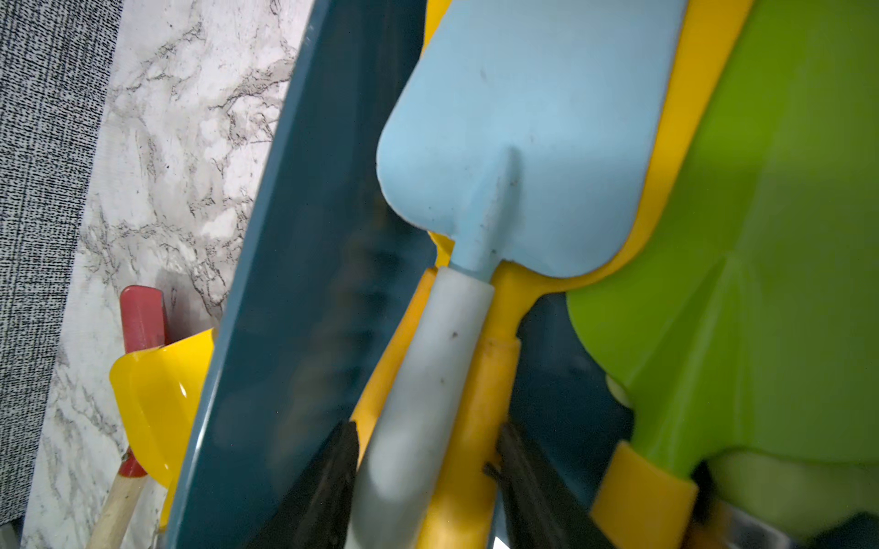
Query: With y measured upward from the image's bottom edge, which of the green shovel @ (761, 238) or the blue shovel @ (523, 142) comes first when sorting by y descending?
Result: the blue shovel
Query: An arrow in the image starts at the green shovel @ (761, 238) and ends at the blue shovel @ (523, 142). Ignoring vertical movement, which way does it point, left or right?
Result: left
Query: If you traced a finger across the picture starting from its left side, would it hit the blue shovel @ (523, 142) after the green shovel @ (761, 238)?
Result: no
